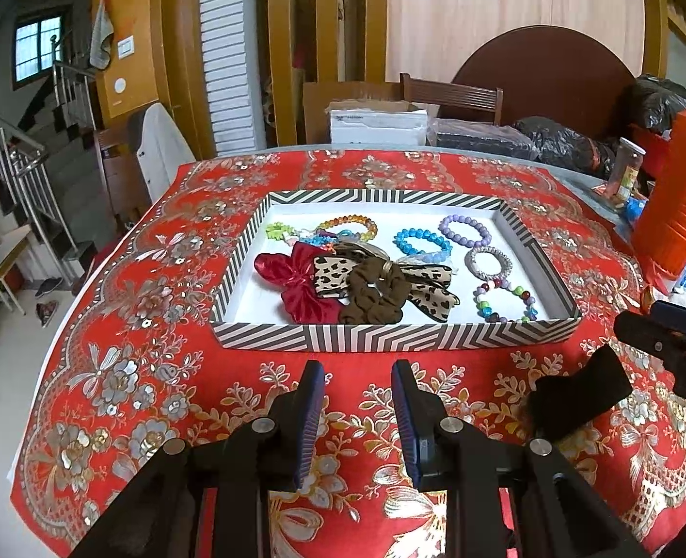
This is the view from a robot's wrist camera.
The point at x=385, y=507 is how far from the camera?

147 mm.

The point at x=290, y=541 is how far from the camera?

130 mm.

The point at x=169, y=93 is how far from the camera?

846 mm.

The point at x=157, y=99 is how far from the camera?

843 mm.

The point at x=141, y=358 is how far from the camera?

235 mm.

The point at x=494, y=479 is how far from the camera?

50 mm.

